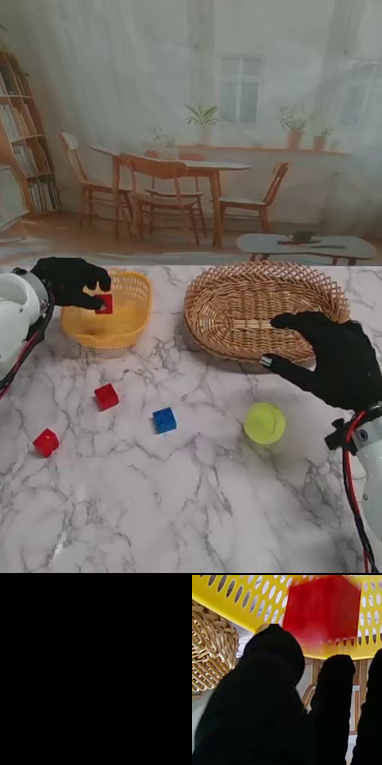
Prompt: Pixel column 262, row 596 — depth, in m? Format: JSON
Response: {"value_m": 0.219}

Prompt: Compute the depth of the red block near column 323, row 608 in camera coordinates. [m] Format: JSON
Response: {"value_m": 0.208}

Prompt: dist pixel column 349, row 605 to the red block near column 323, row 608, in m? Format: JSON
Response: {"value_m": 0.026}

